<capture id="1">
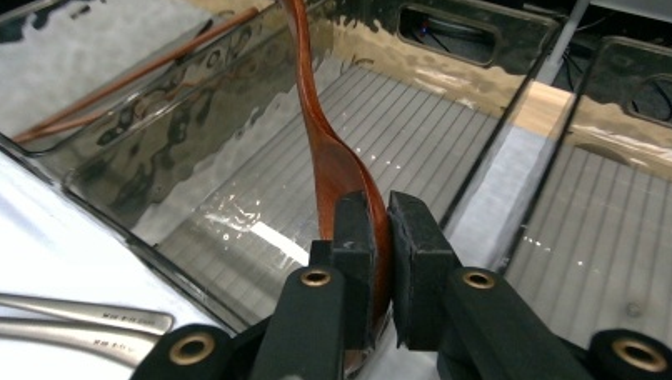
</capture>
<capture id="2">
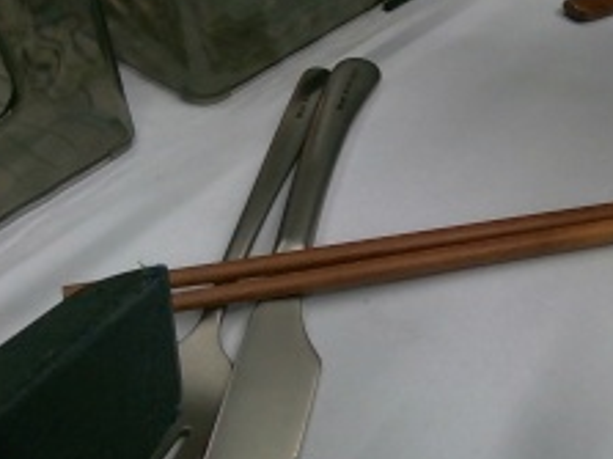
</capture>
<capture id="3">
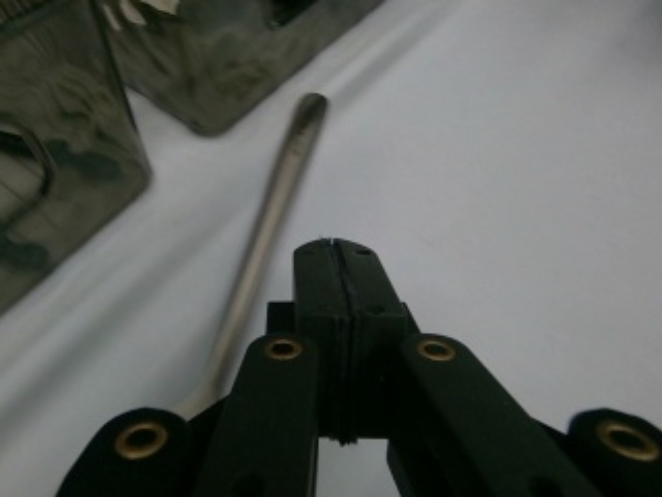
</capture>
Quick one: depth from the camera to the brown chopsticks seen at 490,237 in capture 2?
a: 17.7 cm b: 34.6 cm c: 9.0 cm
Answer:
a
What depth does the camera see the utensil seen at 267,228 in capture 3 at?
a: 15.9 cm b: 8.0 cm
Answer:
a
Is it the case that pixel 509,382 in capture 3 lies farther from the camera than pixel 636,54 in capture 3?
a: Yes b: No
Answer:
b
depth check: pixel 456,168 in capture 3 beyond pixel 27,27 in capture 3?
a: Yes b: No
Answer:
a
